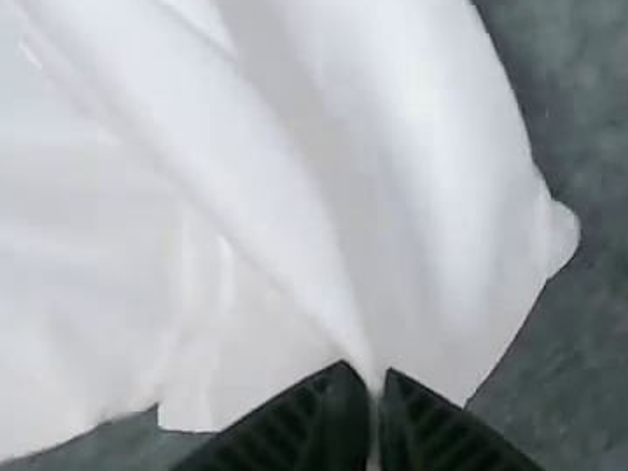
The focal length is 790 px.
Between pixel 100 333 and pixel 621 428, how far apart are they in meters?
0.191

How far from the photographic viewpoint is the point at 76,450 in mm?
238

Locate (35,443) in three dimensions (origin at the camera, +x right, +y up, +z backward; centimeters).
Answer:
(-7.5, -5.7, -22.5)

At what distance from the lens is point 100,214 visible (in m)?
0.213

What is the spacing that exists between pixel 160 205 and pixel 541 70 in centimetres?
12.3

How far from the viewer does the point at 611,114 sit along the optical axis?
0.254 meters

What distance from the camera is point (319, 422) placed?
11.7 cm

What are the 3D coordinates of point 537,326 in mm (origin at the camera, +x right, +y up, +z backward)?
(77, -32, -268)

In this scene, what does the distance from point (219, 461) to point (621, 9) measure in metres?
0.205

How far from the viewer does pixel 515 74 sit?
0.797ft

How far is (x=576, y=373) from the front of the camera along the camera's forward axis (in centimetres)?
27.7

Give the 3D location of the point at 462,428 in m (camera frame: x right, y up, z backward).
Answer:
(0.021, -0.028, -0.113)

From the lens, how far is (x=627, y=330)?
27.7 centimetres

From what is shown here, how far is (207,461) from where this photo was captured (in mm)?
105

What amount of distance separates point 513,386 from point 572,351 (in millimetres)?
25

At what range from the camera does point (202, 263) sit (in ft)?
0.716

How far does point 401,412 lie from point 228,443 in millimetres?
27
